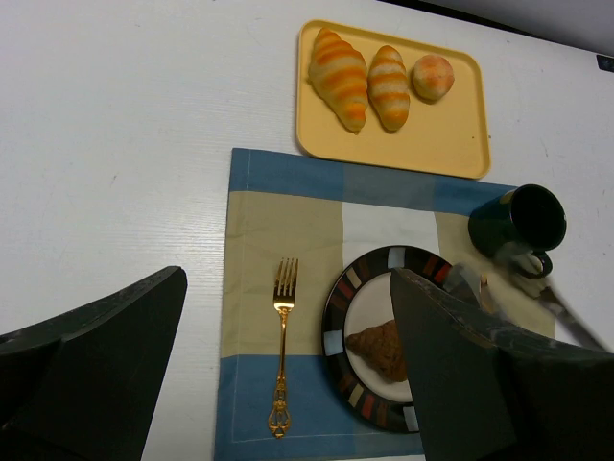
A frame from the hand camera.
Would making a life-size cutout of the yellow tray located at 442,139 as large as the croissant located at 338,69 really is require scaling it down?
Answer: yes
For the sentence 'the croissant is ___ than the yellow tray located at 442,139', which word would give a wrong statement, bigger or smaller?
Answer: bigger
